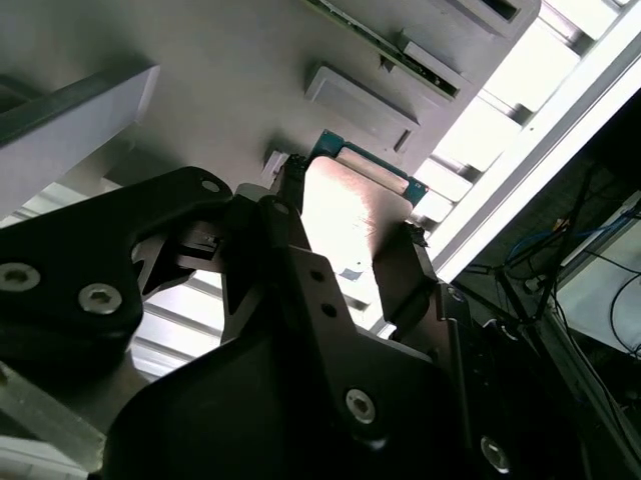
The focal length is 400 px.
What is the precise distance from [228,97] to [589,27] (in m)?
0.176

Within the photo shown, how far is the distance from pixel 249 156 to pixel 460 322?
0.151 metres

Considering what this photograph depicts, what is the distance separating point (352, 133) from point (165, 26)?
0.333 feet

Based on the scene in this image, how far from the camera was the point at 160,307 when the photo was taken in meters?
0.293

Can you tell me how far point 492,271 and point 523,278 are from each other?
14.5 cm

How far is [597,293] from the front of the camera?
1192 mm

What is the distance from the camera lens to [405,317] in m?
0.127

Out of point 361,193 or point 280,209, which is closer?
point 280,209

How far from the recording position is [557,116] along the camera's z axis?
0.686ft

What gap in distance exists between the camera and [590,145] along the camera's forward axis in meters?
1.044

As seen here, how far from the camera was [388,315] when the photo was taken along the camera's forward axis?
0.134m

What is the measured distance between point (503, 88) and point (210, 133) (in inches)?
6.02

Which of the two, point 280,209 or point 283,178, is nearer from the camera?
point 280,209

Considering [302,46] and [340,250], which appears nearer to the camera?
[340,250]

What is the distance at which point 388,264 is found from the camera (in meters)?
0.148

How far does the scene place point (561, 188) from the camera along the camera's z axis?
1.139 metres

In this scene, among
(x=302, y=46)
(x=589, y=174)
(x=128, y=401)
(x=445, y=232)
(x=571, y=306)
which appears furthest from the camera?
(x=571, y=306)

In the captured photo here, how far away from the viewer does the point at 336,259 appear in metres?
0.157

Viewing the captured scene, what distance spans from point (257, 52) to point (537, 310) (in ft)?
3.310

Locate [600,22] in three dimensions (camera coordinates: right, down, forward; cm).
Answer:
(13.2, -10.1, 18.4)

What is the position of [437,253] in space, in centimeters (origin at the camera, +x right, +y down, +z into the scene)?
(7.8, 1.0, 26.0)

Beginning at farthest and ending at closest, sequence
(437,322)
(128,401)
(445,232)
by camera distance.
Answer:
(445,232) → (437,322) → (128,401)

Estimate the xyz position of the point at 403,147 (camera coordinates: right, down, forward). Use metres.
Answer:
(0.043, -0.046, 0.202)
